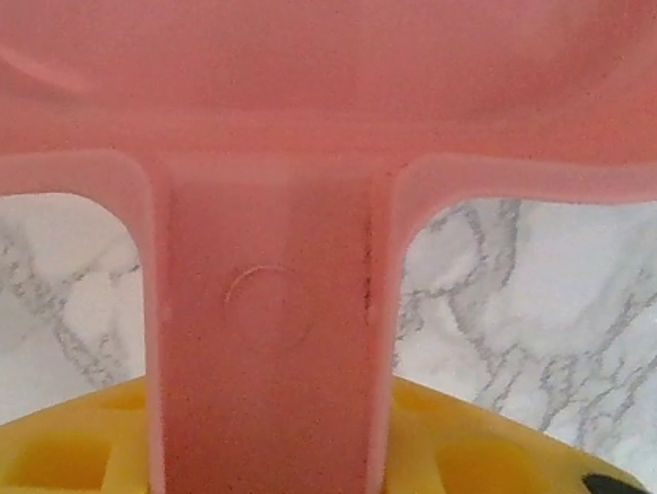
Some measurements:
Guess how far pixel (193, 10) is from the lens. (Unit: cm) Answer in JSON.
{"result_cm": 9.0}
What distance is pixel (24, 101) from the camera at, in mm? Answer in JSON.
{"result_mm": 86}
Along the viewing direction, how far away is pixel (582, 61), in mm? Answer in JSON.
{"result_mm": 95}
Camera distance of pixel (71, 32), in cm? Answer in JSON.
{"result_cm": 8.8}
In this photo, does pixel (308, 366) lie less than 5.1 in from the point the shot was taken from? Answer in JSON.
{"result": true}
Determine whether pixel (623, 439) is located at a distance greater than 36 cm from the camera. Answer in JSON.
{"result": false}
